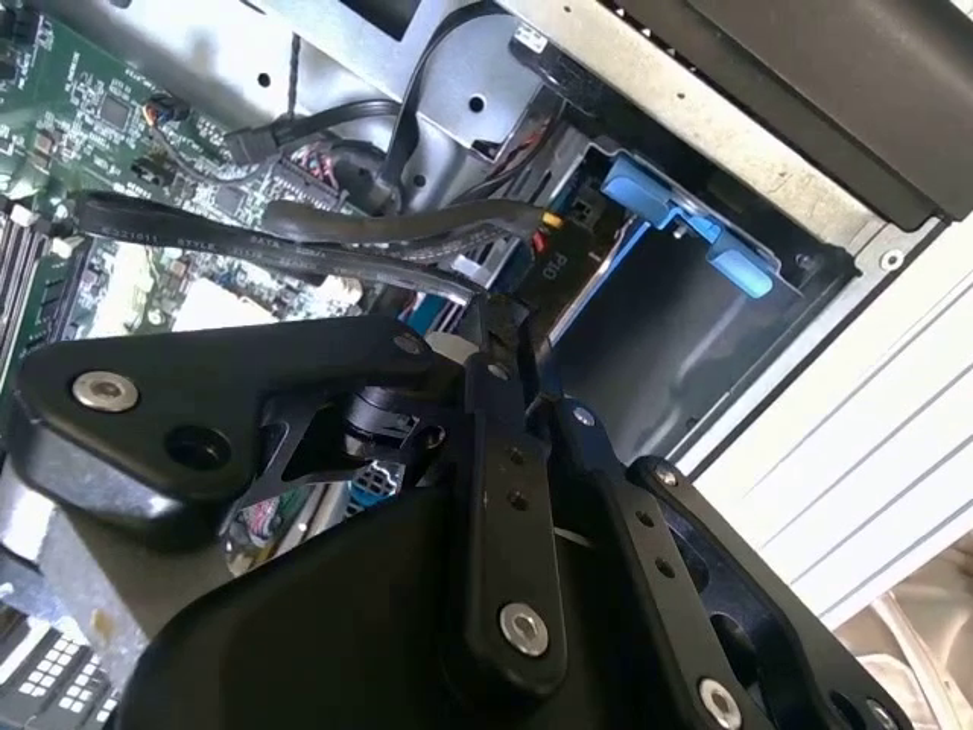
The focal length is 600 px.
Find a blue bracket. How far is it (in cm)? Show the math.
Pixel: (630, 186)
Edge pixels: (609, 171), (771, 285)
Size in pixels = sqrt((771 - 609)^2 + (285 - 171)^2) = 198 px
Physical size ≈ 4.7 cm
Distance = focal length * physical size / size in pixels = 600 * 4.7 / 198 = 14.2 cm
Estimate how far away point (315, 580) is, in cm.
6.6
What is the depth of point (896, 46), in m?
0.115
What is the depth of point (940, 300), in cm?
30.8
